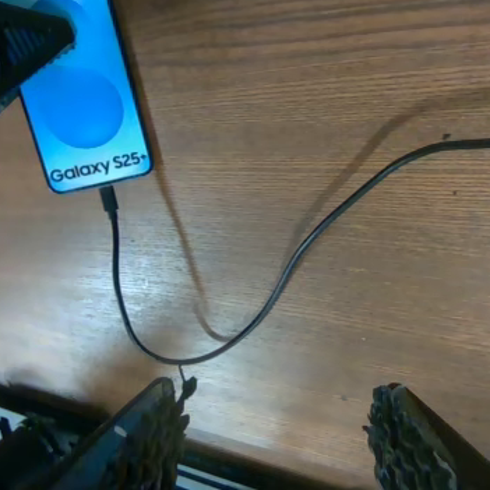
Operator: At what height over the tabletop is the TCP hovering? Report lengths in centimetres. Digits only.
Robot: 19.8
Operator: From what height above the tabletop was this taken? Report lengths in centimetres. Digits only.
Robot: 27.0
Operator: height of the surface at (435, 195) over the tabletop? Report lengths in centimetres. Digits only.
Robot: 0.0
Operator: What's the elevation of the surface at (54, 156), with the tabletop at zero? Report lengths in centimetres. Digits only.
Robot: 4.9
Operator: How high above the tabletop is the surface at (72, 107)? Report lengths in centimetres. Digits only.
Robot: 3.6
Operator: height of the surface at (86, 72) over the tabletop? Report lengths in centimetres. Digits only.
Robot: 2.6
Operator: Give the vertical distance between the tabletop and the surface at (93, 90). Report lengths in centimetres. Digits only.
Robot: 2.5
